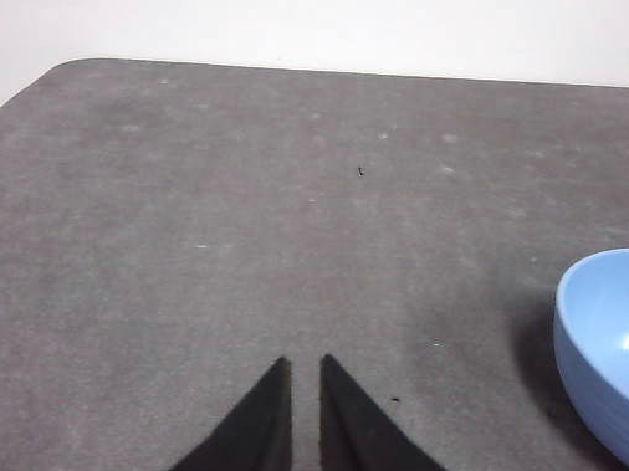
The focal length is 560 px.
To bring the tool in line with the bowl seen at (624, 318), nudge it right.
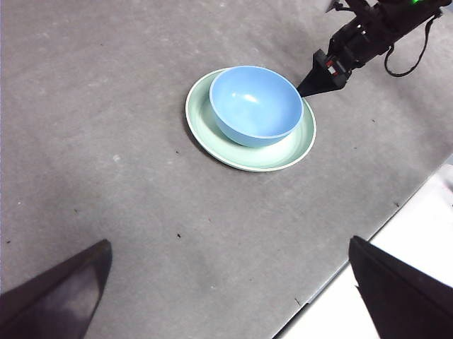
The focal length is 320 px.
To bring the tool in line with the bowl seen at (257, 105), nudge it right.
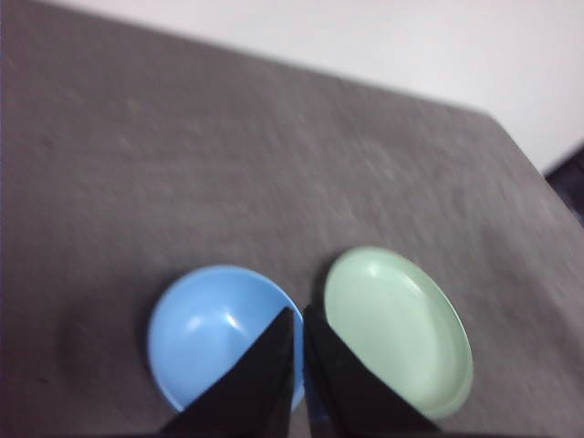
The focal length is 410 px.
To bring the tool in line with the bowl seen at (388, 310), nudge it right.
